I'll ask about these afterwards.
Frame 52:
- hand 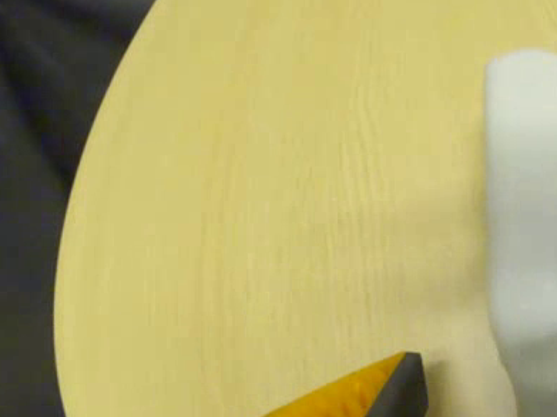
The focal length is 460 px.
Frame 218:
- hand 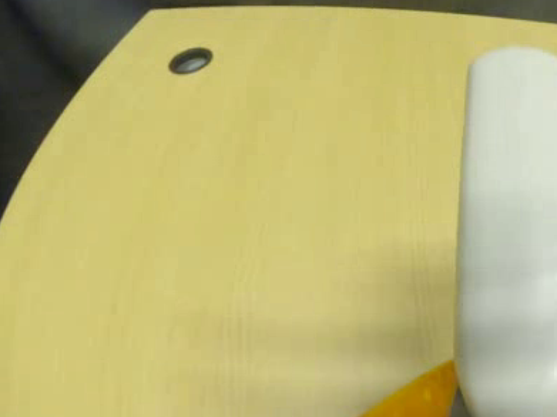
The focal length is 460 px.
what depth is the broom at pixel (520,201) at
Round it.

11cm

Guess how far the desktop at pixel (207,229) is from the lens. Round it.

40cm

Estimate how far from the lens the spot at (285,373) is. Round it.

31cm

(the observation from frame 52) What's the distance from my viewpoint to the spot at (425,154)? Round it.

23cm

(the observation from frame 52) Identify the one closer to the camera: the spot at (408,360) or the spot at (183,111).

The spot at (408,360)

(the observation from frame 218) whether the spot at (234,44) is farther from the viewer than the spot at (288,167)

Yes

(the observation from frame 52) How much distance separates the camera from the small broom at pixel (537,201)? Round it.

12cm

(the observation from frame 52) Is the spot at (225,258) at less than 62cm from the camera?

Yes

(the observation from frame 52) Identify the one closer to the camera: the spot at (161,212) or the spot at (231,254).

The spot at (231,254)

